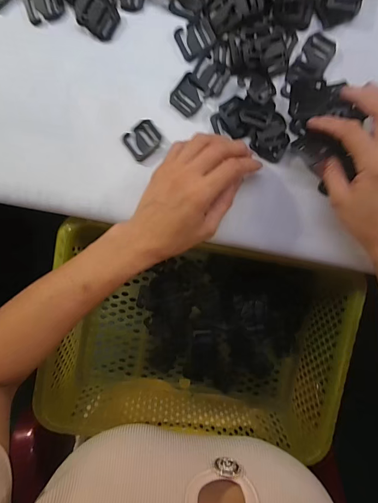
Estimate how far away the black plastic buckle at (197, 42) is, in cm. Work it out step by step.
Endpoints: (178, 48), (213, 31)
True span ≈ 3.7 cm
Span in the image = √((213 - 178)² + (48 - 31)²) = 39 px
Focal length ≈ 320 px
Depth = focal length × true span / span in the image = 320 × 3.7 / 39 = 30.4 cm
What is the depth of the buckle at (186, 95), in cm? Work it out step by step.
Endpoints: (191, 73), (169, 101)
True span ≈ 3.4 cm
Span in the image = √((191 - 169)² + (101 - 73)²) = 36 px
Depth = focal length × true span / span in the image = 320 × 3.4 / 36 = 30.2 cm
